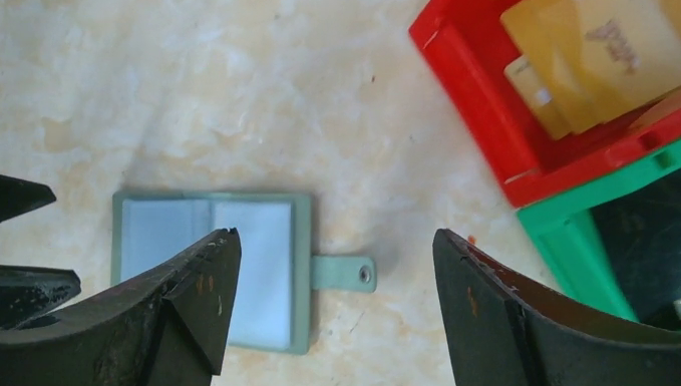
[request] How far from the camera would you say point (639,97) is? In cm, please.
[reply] It's roughly 23.5 centimetres from the lens.
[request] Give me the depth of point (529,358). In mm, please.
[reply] The camera is 74 millimetres from point (529,358).
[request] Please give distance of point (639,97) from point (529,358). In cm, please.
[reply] ~22.5 centimetres
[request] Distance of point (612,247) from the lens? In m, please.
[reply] About 0.244 metres.
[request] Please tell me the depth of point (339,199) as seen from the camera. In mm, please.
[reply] Around 290 millimetres.
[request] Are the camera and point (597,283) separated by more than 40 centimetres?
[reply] no
